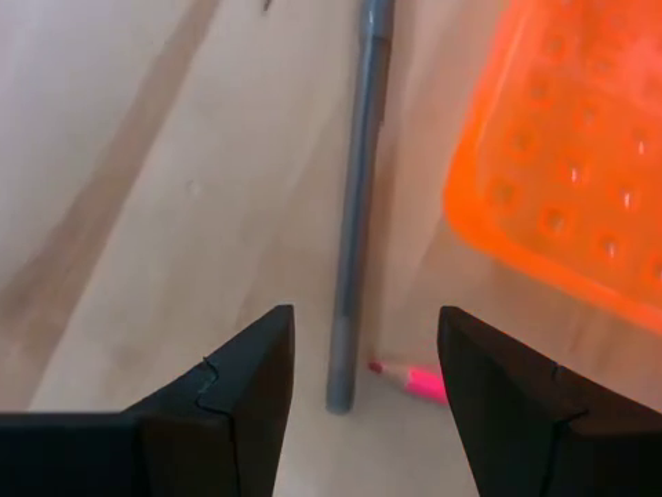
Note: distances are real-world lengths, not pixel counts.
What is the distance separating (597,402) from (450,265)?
8.1cm

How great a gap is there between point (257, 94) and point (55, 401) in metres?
0.11

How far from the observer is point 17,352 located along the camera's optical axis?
0.421 feet

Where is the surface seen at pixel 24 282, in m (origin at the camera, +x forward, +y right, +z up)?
(0.129, -0.089, -0.010)

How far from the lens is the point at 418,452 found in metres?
0.14

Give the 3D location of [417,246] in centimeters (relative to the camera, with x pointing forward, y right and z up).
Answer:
(14.0, 2.7, 0.1)

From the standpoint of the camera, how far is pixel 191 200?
0.13 m

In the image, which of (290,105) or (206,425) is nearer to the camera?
(206,425)

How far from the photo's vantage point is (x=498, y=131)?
0.439 feet

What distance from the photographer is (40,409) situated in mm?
128

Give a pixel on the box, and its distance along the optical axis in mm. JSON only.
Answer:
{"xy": [618, 180], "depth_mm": 134}

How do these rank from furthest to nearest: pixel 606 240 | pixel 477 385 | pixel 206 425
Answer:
1. pixel 606 240
2. pixel 477 385
3. pixel 206 425

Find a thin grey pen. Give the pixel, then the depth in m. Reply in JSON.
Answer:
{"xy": [355, 207], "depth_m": 0.137}

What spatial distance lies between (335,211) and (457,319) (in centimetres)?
5.5

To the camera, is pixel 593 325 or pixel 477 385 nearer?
pixel 477 385

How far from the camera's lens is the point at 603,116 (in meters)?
0.14

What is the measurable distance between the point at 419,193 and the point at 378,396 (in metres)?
0.06

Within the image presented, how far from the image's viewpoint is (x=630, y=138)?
5.39 inches

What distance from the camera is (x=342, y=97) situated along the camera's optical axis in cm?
13.9
